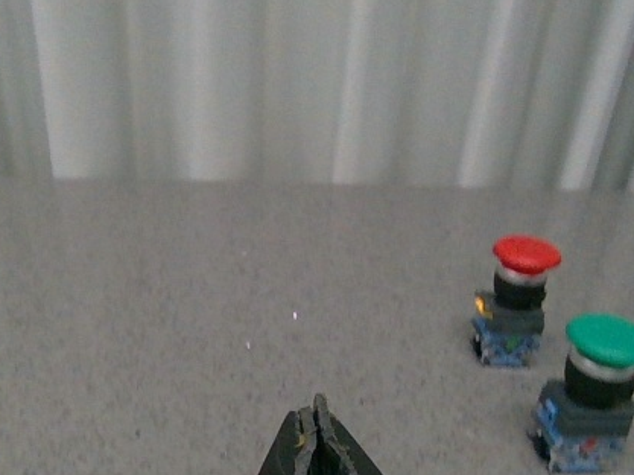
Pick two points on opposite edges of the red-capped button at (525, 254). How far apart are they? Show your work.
Physical size ≈ 3.5 cm
Endpoints: (495, 247), (558, 263)
Apparent size = √((558 - 495)² + (263 - 247)²) = 65 px
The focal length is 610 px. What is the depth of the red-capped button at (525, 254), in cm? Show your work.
Distance from the camera = focal length · physical size / apparent size = 610 · 3.5 / 65 = 32.8 cm
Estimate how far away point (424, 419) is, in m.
0.34
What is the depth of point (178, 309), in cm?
43.6
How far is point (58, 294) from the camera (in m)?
0.46
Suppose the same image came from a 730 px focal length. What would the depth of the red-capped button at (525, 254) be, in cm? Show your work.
Distance from the camera = focal length · physical size / apparent size = 730 · 3.5 / 65 = 39.3 cm
